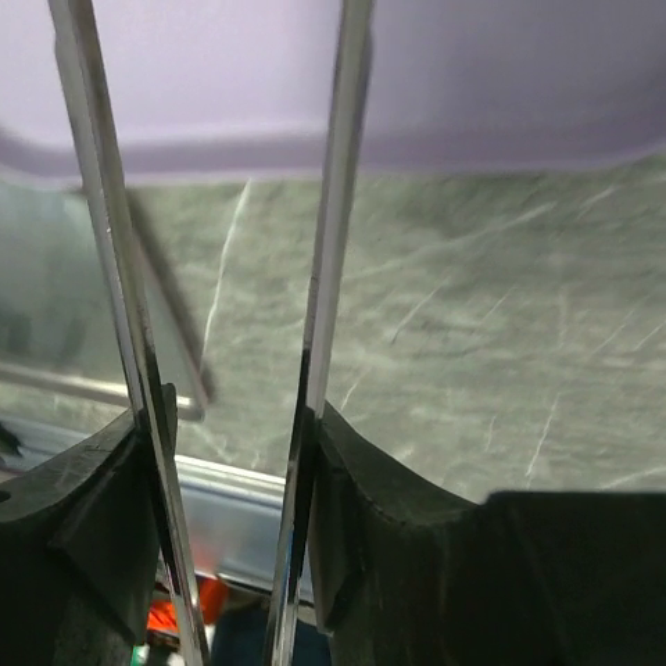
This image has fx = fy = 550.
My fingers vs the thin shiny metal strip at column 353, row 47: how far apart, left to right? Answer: I'd say 22 mm to the right.
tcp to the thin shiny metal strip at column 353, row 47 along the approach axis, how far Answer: Roughly 12 mm.
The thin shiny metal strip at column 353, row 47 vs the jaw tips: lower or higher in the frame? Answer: In the frame, the thin shiny metal strip at column 353, row 47 appears higher than the jaw tips.
